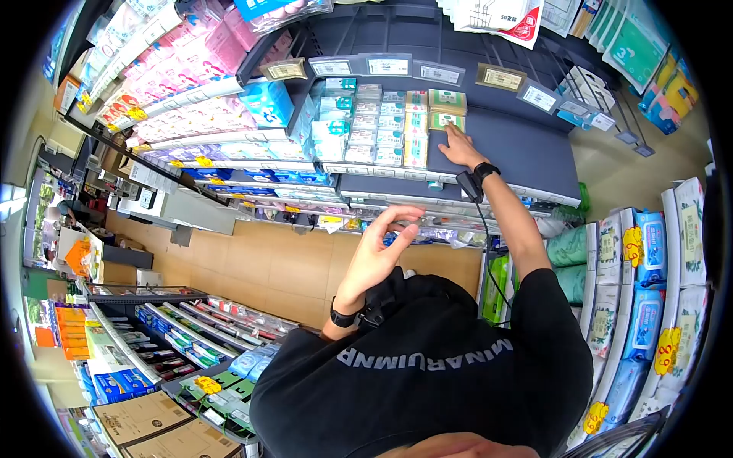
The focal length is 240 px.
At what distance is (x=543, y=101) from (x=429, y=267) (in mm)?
1405

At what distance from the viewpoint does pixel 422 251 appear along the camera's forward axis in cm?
154.2

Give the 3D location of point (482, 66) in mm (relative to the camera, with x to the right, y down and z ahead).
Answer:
(179, -240, 255)

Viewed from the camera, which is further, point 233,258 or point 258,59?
point 233,258

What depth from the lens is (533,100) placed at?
0.266 m

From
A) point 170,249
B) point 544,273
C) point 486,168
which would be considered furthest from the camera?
point 170,249

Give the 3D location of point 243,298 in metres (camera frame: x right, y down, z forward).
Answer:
(-0.992, 0.592, 1.748)

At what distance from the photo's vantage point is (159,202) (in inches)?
43.78

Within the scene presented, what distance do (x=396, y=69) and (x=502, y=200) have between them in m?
0.322

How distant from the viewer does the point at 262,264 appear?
1.850 metres

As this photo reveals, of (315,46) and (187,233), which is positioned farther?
(187,233)

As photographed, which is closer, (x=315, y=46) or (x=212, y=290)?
(x=315, y=46)

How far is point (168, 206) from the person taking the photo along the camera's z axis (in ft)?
5.874

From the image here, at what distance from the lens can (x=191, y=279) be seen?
1.931 metres

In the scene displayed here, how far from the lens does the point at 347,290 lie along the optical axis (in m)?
0.355

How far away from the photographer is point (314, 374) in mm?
267

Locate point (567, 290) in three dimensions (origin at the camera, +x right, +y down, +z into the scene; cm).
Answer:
(73.2, 22.2, 57.8)

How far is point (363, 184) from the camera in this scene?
886 millimetres

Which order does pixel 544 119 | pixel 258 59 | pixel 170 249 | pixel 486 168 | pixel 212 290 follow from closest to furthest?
pixel 258 59 < pixel 486 168 < pixel 544 119 < pixel 212 290 < pixel 170 249

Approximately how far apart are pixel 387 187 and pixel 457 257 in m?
0.933

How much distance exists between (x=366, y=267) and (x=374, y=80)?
61.3 cm

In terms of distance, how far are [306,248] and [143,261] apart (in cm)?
232.8

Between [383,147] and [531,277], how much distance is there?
0.504m
